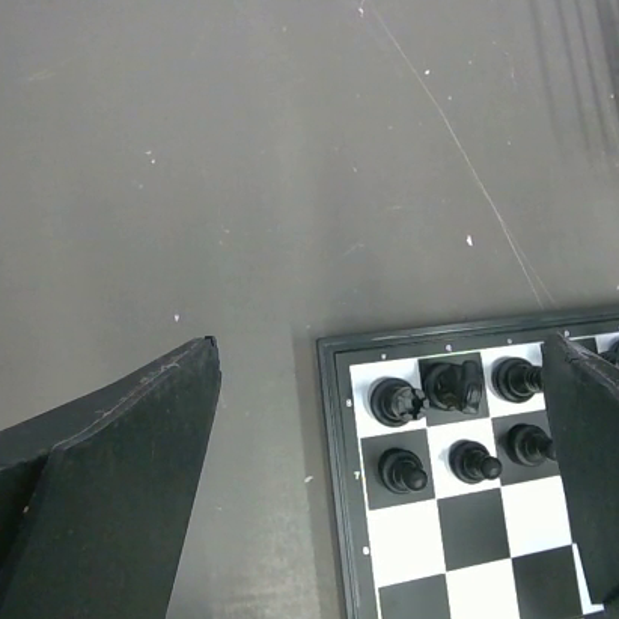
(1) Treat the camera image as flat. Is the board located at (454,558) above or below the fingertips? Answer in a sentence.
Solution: The board located at (454,558) appears below the fingertips in the camera image.
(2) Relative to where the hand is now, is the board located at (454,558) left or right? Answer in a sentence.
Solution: I'm going with right.
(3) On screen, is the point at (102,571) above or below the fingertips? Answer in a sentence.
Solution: The point at (102,571) appears below the fingertips in the picture.
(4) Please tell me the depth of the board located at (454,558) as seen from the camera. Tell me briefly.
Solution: Approximately 29.0 centimetres.
